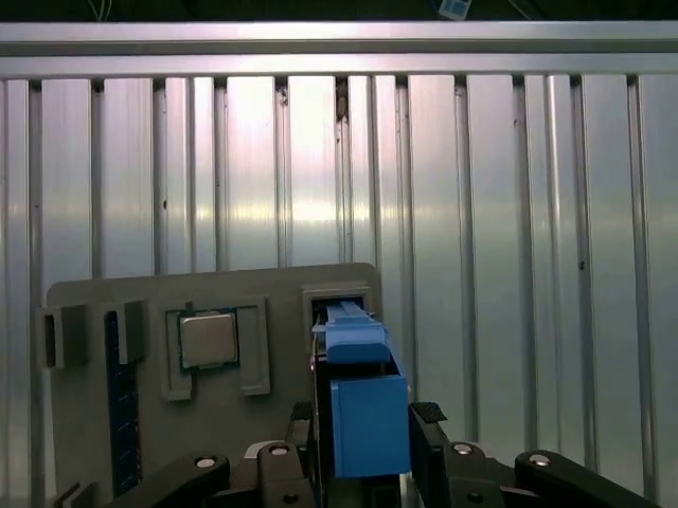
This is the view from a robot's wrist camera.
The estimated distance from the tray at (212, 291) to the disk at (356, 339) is 16.8 centimetres.
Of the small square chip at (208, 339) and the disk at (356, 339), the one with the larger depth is the small square chip.
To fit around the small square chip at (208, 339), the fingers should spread 3.3 centimetres.
